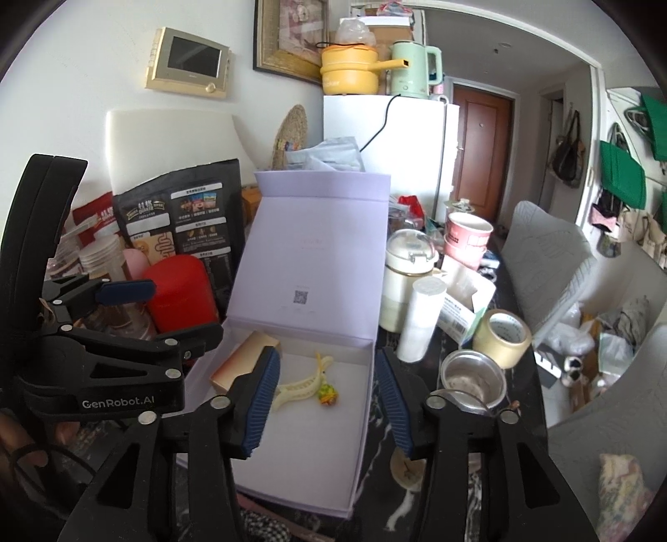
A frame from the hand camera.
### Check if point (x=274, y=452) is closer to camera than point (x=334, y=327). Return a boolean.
true

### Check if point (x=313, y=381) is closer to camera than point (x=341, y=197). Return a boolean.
true

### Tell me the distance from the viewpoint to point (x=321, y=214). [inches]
15.9in

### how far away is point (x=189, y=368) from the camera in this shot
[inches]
13.6in

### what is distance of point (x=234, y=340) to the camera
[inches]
15.2in

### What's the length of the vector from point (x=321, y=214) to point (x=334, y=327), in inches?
7.2in

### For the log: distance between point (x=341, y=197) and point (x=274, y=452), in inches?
15.1in

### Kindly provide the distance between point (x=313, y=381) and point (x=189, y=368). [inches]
7.9in

